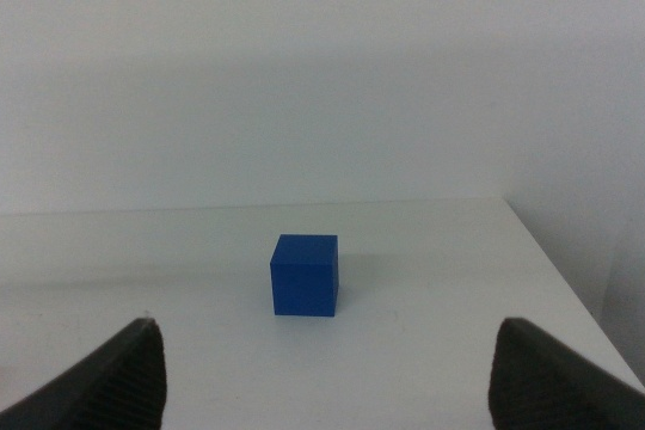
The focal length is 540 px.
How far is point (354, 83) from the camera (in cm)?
59.2
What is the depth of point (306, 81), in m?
0.593
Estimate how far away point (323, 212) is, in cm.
63.4
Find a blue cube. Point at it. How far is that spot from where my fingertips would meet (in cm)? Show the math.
Where the fingertips would meet: pixel (330, 357), depth ≈ 11.9 cm
Blue cube: pixel (305, 274), depth ≈ 42.4 cm
Ahead = object depth - fingertip depth = 42.4 - 11.9 = 30.5 cm
Right of the fingertips ≈ -0.3 cm
Down from the fingertips ≈ 1.6 cm
Distance = √(ahead² + right² + down²) = √(30.5² + (-0.3)² + 1.6²) = 30.5 cm
